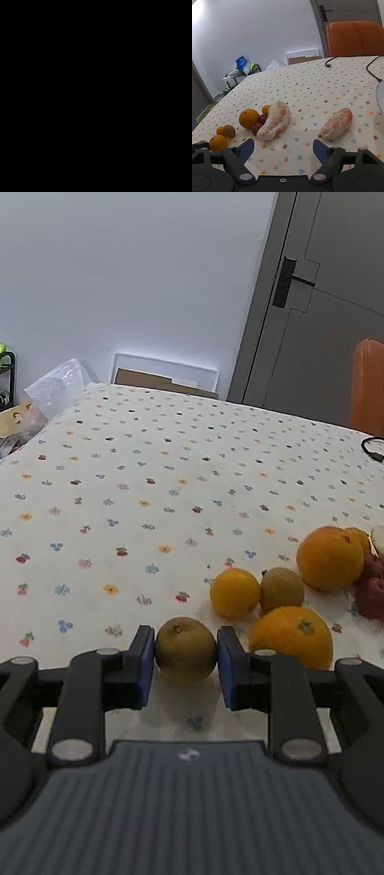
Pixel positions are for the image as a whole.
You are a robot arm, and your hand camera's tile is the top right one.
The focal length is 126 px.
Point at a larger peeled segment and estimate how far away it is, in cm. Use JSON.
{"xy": [275, 123], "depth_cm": 21.0}
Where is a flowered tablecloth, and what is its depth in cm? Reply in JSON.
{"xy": [296, 87], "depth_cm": 32.8}
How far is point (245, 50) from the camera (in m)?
1.72
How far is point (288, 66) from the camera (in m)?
0.50
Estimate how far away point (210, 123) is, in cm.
32.1
